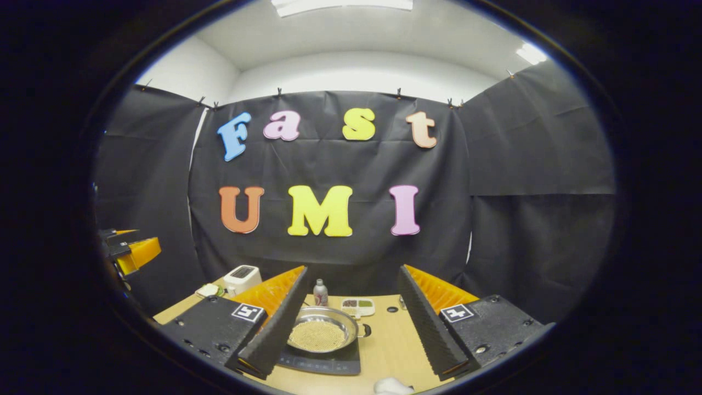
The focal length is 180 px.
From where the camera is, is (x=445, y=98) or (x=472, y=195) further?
(x=445, y=98)

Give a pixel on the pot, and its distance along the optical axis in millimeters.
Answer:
[322,329], 482 millimeters

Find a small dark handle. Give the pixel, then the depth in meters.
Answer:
[367, 330], 0.503 meters

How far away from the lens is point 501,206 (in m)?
0.616

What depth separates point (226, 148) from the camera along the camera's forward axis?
92.0cm

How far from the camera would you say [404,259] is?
88.3cm

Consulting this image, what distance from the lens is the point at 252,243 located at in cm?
89.7

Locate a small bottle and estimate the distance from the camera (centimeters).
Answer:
[320,292], 65.2 centimeters

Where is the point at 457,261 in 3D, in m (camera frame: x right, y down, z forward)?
(0.613, 0.390, 0.835)

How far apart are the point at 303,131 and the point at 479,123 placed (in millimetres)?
1068

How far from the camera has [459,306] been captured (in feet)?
0.198

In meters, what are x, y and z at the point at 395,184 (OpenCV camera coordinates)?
(0.232, -0.110, 0.922)

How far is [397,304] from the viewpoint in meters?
0.691

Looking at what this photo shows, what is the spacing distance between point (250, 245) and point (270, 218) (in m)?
0.239

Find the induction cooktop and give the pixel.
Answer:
(323, 362)

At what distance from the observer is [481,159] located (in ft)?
2.448

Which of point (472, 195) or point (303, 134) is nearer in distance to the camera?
point (472, 195)

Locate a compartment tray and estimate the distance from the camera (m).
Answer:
(358, 306), 0.687 m

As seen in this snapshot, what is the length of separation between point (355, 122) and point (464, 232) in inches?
38.58

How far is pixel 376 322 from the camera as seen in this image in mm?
561

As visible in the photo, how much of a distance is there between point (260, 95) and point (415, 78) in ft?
4.169
